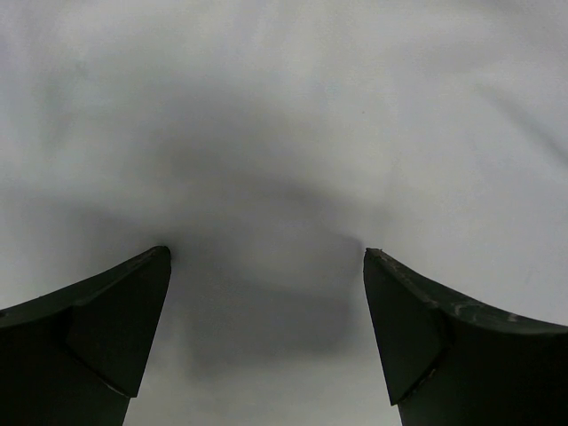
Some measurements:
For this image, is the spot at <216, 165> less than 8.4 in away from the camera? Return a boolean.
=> true
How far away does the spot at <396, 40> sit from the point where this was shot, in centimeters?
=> 13.5 cm
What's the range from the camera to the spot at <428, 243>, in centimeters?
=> 16.0 cm
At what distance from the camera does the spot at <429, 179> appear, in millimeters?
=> 152 mm
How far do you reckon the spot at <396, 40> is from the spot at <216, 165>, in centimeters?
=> 8.6 cm
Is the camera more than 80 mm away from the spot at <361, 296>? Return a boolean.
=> true
